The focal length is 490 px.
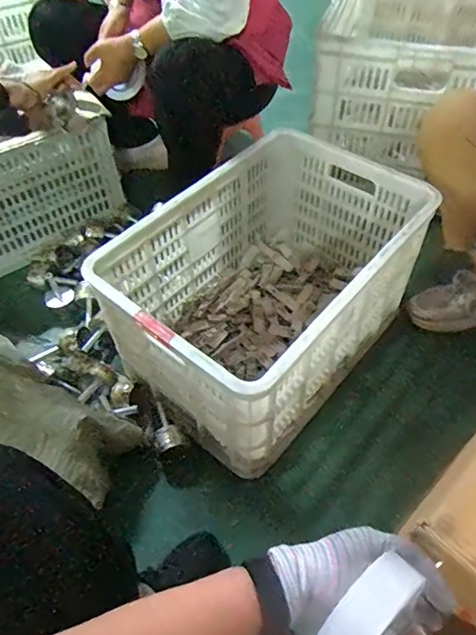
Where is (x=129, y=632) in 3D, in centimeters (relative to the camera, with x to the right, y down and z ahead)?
(-7.4, 21.5, 33.3)

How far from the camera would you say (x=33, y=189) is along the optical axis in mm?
1116

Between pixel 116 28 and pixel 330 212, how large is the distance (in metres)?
0.617

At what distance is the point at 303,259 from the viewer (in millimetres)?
1112

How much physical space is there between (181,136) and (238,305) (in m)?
0.490

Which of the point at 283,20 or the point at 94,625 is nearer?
the point at 94,625

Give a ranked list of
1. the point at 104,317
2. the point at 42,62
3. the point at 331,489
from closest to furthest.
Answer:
the point at 331,489 → the point at 104,317 → the point at 42,62

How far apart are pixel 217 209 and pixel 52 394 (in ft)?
1.478

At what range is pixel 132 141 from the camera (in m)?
1.196

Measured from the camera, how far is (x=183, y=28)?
0.936 m

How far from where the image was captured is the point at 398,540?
423mm

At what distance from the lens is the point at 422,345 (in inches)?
40.99

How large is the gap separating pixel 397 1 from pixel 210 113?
2.680 feet

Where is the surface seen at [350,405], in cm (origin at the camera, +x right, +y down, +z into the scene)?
(20.8, 16.3, 90.3)

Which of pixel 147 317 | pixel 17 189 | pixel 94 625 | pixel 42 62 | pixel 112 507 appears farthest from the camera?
pixel 42 62

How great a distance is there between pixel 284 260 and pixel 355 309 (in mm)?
365

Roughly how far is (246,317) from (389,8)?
1.188m

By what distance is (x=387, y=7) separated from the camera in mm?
1521

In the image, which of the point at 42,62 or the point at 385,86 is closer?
the point at 385,86

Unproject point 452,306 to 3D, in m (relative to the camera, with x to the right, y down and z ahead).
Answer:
(0.442, -0.022, 1.003)

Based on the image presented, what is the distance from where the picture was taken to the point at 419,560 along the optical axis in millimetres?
409

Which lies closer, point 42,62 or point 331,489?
point 331,489

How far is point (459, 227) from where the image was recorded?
3.154 ft
